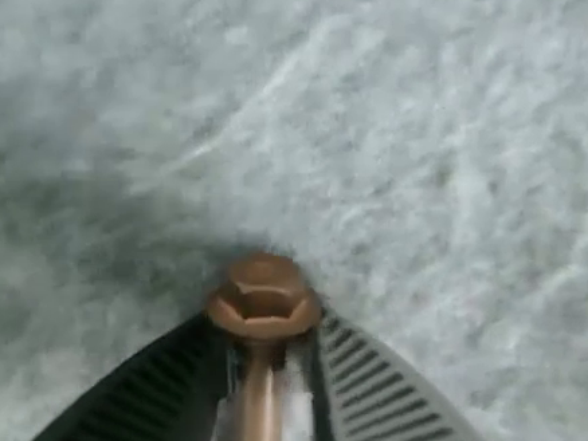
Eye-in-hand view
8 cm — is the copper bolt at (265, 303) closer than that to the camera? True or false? false
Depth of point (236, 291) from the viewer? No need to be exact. Depth: 10 cm.
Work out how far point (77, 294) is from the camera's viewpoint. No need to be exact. That's 11 cm.
